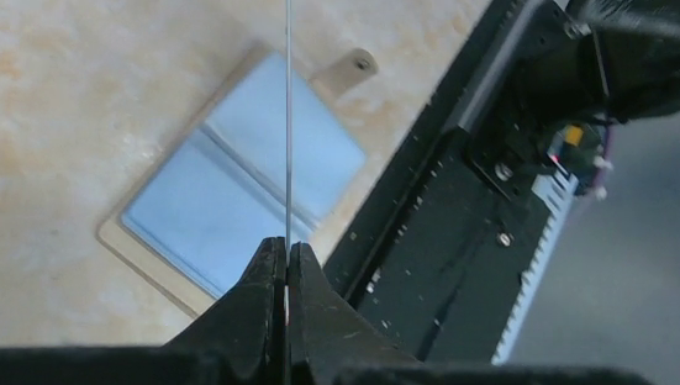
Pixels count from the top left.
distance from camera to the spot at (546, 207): 17.9 inches
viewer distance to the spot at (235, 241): 11.7 inches
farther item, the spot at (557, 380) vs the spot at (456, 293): the spot at (456, 293)
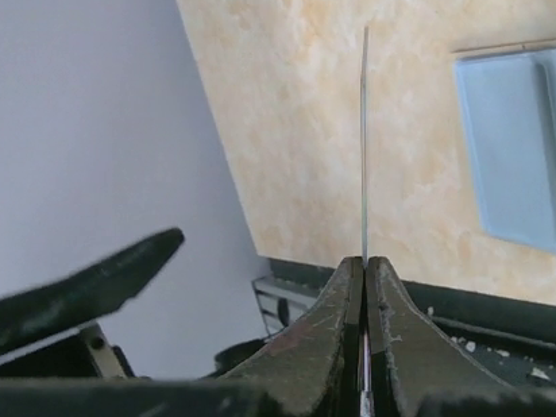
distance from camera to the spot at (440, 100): 12.7 inches
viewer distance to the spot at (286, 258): 26.9 inches
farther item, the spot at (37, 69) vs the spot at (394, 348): the spot at (37, 69)
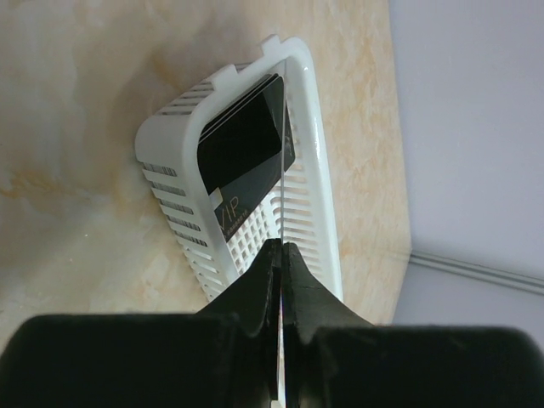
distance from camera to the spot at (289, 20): 9.6 inches
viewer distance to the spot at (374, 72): 16.3 inches
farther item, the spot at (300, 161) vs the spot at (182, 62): the spot at (300, 161)
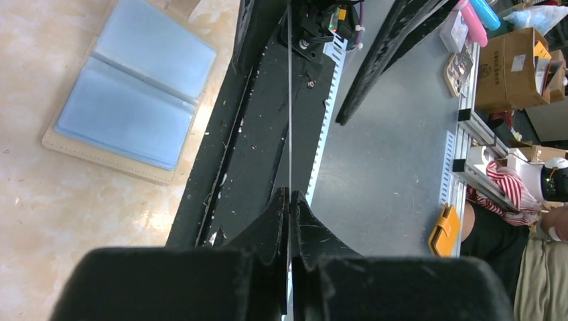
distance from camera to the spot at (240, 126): 13.0 inches
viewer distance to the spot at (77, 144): 9.2 inches
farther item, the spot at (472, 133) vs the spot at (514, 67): the spot at (514, 67)
